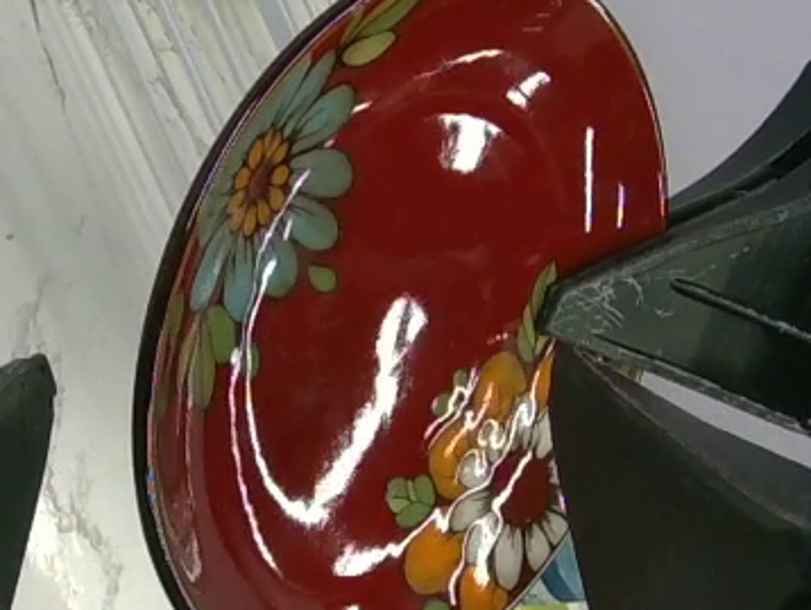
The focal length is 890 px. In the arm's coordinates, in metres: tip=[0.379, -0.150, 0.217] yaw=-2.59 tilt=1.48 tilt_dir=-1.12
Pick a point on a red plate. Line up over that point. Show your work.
Red plate: pixel (451, 143)
Going straight down, the gripper lands at: (232, 396)
Offset right in the image ≈ 0.031 m
Offset up in the image ≈ 0.057 m
Image right, in the arm's axes = (cos(yaw), sin(yaw)) = (cos(-2.59), sin(-2.59)) = (-0.852, -0.524)
Image up, in the arm's axes = (-sin(yaw), cos(yaw)) = (0.524, -0.852)
Move = offset right × image right + offset up × image up = 0.031 × (-0.852, -0.524) + 0.057 × (0.524, -0.852) = (0.003, -0.065) m
New position = tip + move = (0.379, -0.150) + (0.003, -0.065) = (0.382, -0.215) m
Distance to move = √(0.003² + (-0.065)²) = 0.065 m
Already lined up (within 0.02 m)? 0.065 ≥ 0.02, so no
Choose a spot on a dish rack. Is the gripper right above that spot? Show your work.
Dish rack: pixel (173, 44)
Going straight down, the gripper lands at: (232, 396)
Offset right in the image ≈ 0.115 m (measured parallel to the ground, though from here the point appears left of the landing spot)
Offset up in the image ≈ 0.296 m
Image right, in the arm's axes = (cos(yaw), sin(yaw)) = (cos(-2.59), sin(-2.59)) = (-0.852, -0.524)
Image up, in the arm's axes = (-sin(yaw), cos(yaw)) = (0.524, -0.852)
Move = offset right × image right + offset up × image up = 0.115 × (-0.852, -0.524) + 0.296 × (0.524, -0.852) = (0.057, -0.312) m
New position = tip + move = (0.379, -0.150) + (0.057, -0.312) = (0.436, -0.462) m
Distance to move = √(0.057² + (-0.312)²) = 0.317 m
Lined up (within 0.02 m)? 0.317 ≥ 0.02, so no
